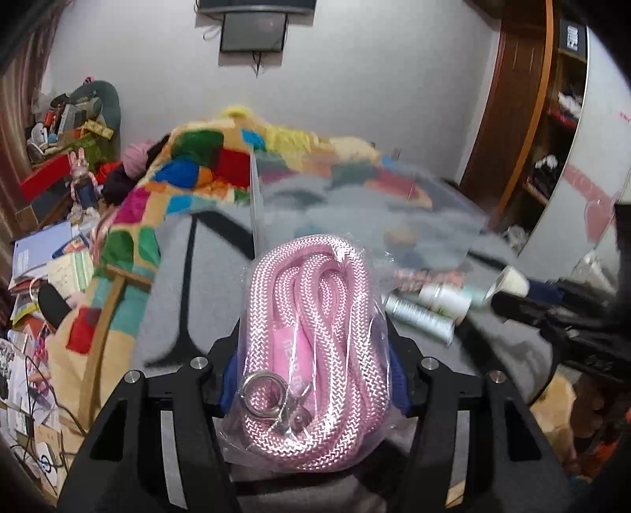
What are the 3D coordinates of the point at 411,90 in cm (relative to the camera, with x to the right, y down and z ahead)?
(77.2, -133.3, 151.4)

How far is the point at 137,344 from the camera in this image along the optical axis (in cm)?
14.2

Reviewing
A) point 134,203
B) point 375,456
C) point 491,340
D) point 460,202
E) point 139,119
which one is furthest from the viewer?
point 139,119

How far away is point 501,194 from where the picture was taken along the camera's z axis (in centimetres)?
165.0

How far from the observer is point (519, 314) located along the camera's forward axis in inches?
4.50

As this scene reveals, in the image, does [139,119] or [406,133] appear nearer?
[139,119]

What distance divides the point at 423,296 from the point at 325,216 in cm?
16.8

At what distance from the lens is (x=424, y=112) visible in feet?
5.481

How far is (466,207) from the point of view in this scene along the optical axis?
26.2 cm

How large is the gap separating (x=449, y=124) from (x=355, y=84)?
3.403ft

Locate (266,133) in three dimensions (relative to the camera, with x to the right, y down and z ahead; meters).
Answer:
(-0.174, -0.432, 0.770)

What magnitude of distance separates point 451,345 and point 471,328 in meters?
0.036

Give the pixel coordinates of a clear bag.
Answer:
[316,347]

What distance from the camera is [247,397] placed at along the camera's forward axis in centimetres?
7.2

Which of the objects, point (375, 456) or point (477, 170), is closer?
point (375, 456)

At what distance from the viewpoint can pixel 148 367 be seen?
12.9 centimetres

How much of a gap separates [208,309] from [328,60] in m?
1.761

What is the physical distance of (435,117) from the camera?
1.715m
